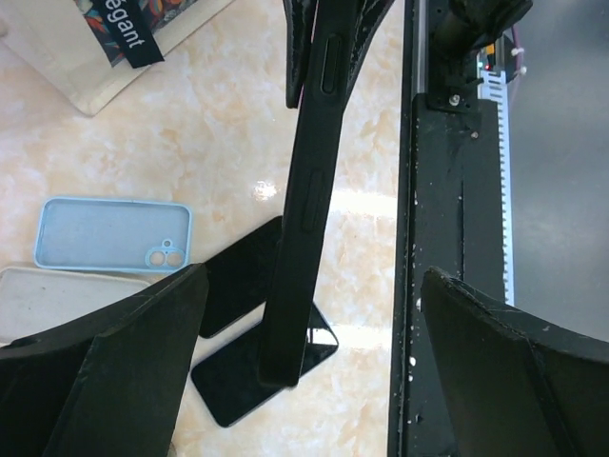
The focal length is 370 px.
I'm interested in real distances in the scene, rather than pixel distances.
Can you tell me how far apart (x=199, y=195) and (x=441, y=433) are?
0.372 meters

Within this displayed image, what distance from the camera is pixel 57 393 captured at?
64mm

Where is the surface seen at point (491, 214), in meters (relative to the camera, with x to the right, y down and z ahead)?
(0.227, -0.018, 0.461)

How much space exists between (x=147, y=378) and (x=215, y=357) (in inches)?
11.79

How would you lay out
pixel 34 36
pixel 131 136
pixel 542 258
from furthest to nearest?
pixel 542 258 > pixel 131 136 > pixel 34 36

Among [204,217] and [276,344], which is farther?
[204,217]

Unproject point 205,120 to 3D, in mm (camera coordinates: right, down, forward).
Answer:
(-123, -128, 437)

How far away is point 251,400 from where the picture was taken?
37.5 centimetres

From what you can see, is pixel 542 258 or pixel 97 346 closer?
pixel 97 346

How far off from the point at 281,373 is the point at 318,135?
0.069 m

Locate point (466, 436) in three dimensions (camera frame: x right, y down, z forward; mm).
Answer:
(44, 58, 103)

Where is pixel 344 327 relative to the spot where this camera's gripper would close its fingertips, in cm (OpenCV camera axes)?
(3.8, 9.0, 26.1)

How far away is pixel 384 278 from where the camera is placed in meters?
0.429

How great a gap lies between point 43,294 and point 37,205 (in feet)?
0.313

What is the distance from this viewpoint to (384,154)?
1.518ft

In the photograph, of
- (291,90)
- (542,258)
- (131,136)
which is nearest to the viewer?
(291,90)

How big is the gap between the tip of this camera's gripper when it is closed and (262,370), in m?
0.050

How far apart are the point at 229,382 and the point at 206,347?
0.042 m

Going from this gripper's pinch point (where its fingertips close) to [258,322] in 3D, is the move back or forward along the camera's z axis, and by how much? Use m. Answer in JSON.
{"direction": "forward", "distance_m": 0.244}

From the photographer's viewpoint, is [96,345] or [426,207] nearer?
[96,345]

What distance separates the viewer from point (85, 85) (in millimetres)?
392

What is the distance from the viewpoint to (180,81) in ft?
1.451

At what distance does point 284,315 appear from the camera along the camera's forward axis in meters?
0.106

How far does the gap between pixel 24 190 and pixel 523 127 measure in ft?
1.999

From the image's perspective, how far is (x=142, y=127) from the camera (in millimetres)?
423

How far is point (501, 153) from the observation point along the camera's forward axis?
1.581 feet

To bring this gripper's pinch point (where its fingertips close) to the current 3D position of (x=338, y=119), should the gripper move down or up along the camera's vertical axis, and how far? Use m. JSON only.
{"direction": "up", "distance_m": 0.051}
